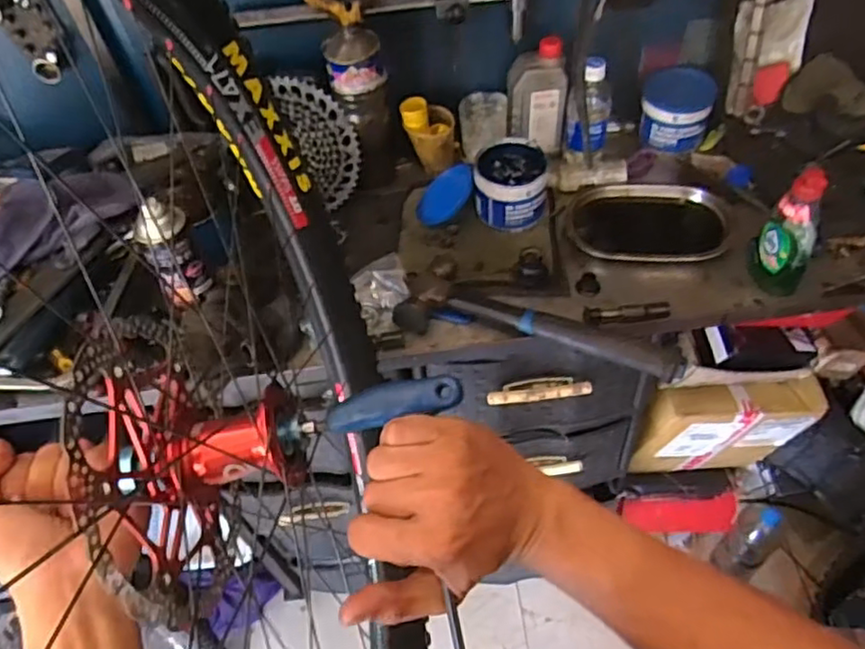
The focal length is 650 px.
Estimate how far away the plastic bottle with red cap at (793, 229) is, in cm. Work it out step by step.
Opposite edges: (823, 168), (762, 289)
Physical size ~ 15.9 cm
Size in pixels = sqrt((823 - 762)**2 + (289 - 168)**2) = 136 px
Distance from the camera = focal length * physical size / size in pixels = 650 * 15.9 / 136 = 76.0 cm
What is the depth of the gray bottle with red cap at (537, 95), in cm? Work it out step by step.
Opposite edges: (548, 35), (548, 155)
Physical size ~ 17.6 cm
Size in pixels = 155 - 35 = 120 px
Distance from the camera = focal length * physical size / size in pixels = 650 * 17.6 / 120 = 95.3 cm
